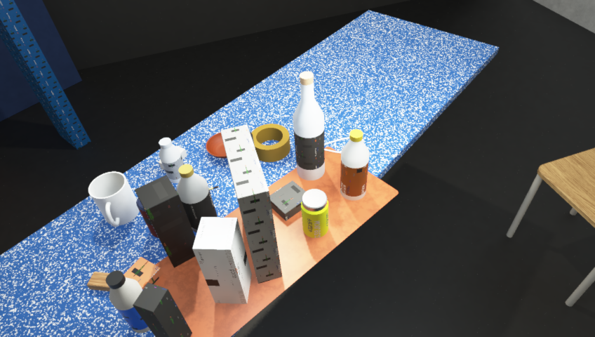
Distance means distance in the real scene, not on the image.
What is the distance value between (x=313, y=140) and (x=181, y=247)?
1.289 feet

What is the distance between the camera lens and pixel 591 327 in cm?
168.6

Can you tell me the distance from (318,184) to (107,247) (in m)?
0.539

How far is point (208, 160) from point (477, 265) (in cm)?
140.2

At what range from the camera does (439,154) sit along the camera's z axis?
2448 millimetres

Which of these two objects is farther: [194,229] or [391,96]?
[391,96]

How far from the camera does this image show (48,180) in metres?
2.478

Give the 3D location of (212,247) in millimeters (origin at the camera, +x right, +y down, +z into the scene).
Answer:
(-148, 138, 720)

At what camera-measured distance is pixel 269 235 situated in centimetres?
78.5

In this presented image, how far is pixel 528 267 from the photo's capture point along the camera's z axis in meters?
1.891

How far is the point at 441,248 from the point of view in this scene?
199.1cm

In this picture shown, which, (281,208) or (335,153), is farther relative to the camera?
(335,153)

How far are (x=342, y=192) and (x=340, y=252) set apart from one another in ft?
3.362

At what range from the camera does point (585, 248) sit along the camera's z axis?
6.379 ft

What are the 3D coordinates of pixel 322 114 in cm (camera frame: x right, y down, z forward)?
(5.9, -13.0, 98.1)

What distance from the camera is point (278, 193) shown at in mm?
1033

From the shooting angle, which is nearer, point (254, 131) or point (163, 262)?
point (163, 262)
